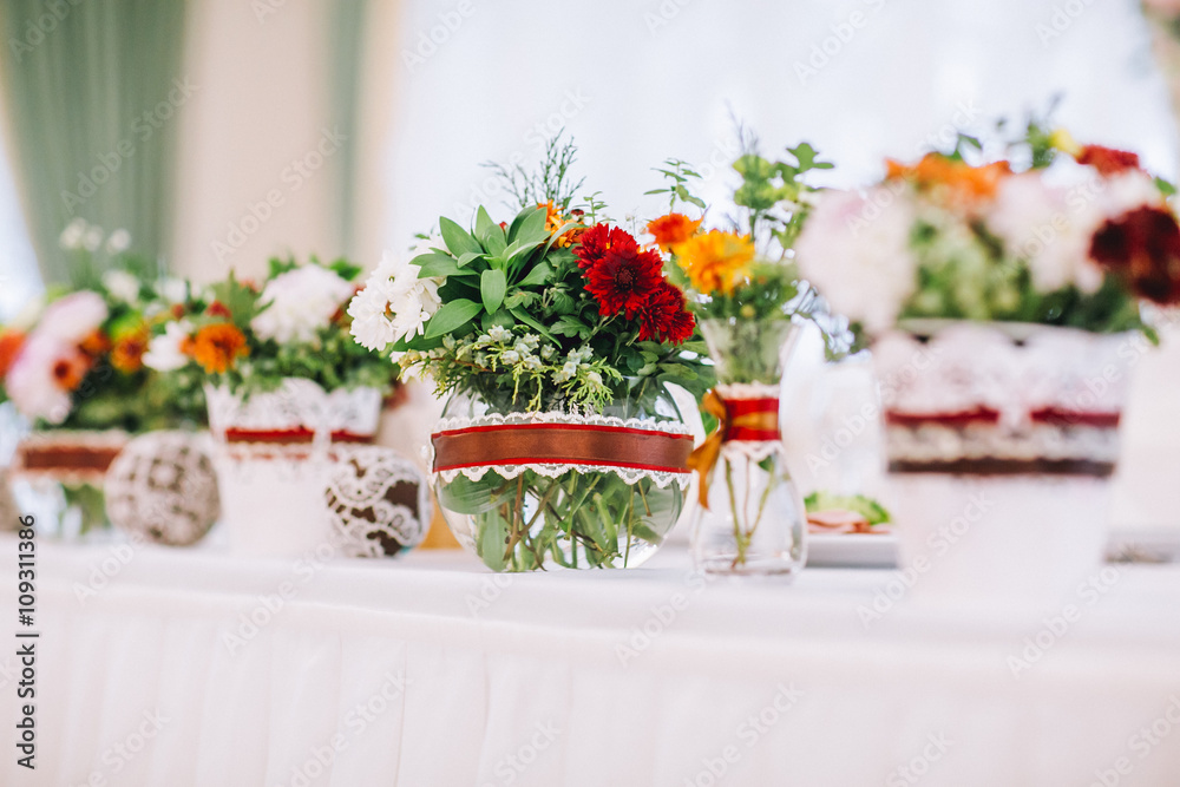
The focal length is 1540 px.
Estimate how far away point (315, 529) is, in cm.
122.1
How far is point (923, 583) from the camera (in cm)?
73.6
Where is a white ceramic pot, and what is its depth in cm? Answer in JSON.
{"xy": [1001, 457], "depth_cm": 71.4}
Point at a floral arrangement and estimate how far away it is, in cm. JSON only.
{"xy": [747, 349], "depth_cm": 83.3}
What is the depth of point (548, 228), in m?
0.983
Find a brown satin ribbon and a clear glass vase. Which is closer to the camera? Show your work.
Brown satin ribbon: at (561, 447), depth: about 94.1 cm
Clear glass vase: at (748, 459), depth: about 83.5 cm
Depths: 83.5 < 94.1
Answer: clear glass vase
